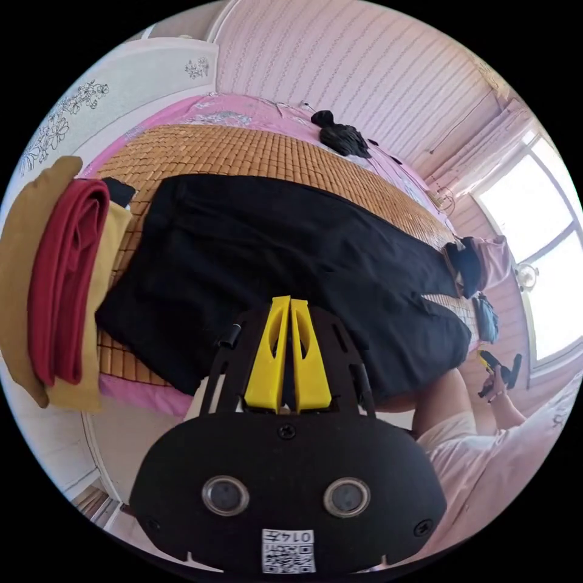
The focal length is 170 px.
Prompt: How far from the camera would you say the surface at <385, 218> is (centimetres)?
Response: Approx. 49.5 centimetres

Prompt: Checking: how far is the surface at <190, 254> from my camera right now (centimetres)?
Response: Approx. 22.3 centimetres

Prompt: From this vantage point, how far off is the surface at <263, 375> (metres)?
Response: Approx. 0.068 metres

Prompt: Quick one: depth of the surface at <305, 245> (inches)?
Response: Approx. 11.8 inches

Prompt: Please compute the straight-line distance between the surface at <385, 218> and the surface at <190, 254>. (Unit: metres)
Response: Approx. 0.573 metres

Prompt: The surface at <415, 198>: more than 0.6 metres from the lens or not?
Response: Yes

